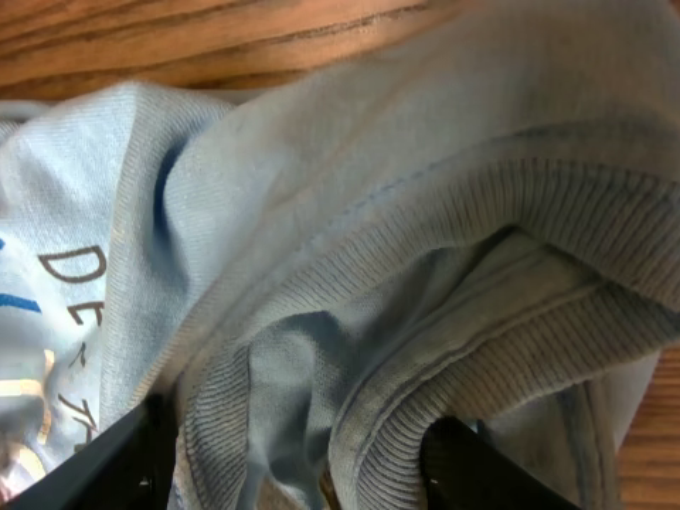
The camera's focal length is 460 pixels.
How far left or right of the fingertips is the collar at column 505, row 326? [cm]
I'd say 3.8 cm to the right.

